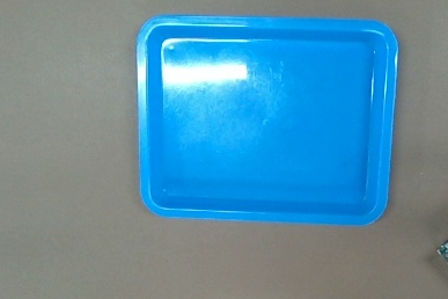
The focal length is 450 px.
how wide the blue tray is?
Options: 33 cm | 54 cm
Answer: 33 cm
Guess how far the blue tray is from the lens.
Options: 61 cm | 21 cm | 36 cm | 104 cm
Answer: 61 cm
